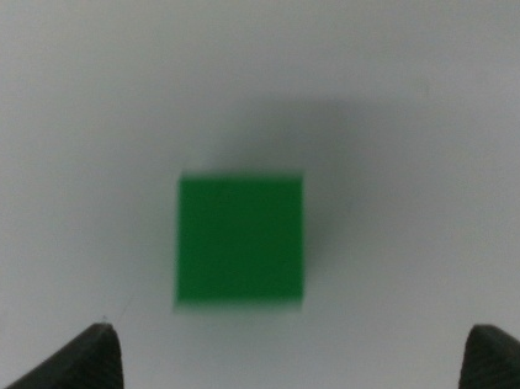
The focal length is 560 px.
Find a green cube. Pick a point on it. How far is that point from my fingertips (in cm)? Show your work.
Where the fingertips would meet: pixel (285, 374), depth ≈ 11.9 cm
Green cube: pixel (240, 209), depth ≈ 21.3 cm
Ahead = object depth − fingertip depth = 21.3 − 11.9 = 9.4 cm
Right of the fingertips ≈ -1.1 cm
Down from the fingertips ≈ -3.8 cm
Straight-line distance = √(ahead² + right² + down²) = √(9.4² + (-1.1)² + (-3.8)²) = 10.2 cm
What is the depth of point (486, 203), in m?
0.28
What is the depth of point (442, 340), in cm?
26.7
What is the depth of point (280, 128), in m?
0.28
